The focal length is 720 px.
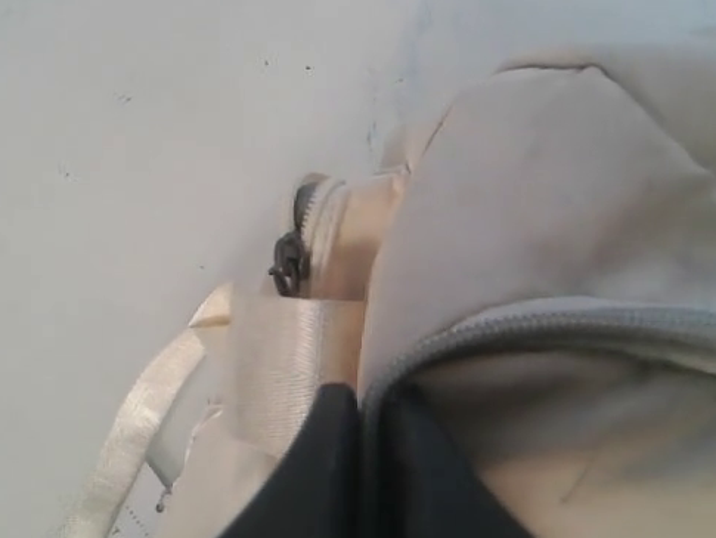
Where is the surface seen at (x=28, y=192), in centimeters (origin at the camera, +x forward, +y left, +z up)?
(37.6, 17.0, 3.9)

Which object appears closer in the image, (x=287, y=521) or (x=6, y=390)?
(x=287, y=521)

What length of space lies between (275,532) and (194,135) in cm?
31.2

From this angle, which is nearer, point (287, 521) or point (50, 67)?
point (287, 521)

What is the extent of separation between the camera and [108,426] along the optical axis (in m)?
0.330

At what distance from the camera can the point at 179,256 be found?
349mm

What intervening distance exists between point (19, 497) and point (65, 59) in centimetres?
22.6

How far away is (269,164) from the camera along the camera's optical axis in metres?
0.349

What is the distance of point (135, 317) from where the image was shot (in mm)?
345

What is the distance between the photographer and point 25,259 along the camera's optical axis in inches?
14.38

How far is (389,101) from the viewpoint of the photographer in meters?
0.345

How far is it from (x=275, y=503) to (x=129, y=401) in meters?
0.257

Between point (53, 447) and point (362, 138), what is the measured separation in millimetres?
199

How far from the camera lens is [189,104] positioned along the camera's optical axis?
1.216 feet

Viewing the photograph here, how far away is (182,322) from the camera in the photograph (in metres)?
0.339

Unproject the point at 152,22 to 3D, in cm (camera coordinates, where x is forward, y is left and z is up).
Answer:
(39.3, 11.1, 13.4)

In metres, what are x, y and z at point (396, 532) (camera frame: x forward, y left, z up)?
(0.086, -0.004, -0.031)

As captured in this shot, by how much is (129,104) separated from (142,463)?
18.5 cm

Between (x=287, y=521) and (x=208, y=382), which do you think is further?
(x=208, y=382)

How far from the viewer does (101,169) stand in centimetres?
37.2

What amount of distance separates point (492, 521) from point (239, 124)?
306 millimetres
